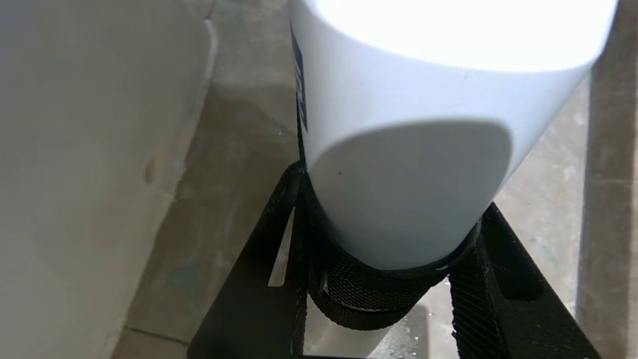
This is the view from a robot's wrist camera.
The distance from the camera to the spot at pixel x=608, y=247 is 27.8 cm.
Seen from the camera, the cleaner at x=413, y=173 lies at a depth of 6.3 cm.
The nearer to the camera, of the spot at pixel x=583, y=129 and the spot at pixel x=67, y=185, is the spot at pixel x=67, y=185.
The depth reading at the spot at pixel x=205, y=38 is 29.4 cm.
